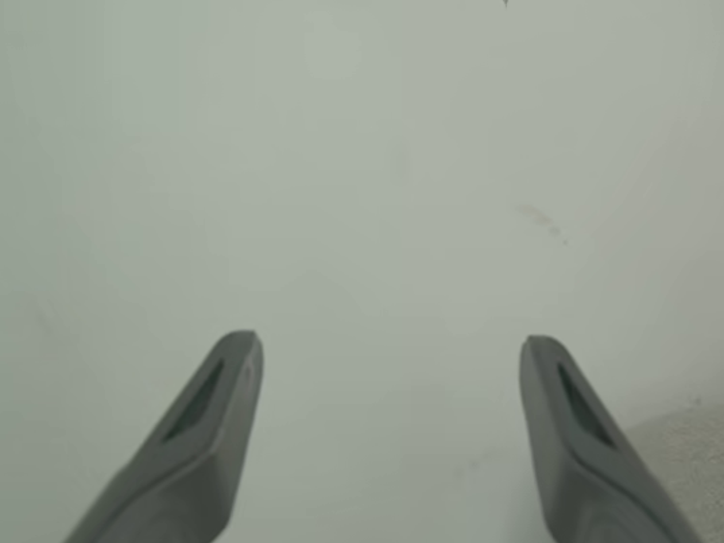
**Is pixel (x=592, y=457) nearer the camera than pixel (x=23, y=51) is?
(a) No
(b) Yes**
b

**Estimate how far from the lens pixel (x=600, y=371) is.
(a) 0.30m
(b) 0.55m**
b

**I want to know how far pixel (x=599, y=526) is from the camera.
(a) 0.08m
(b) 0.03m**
a

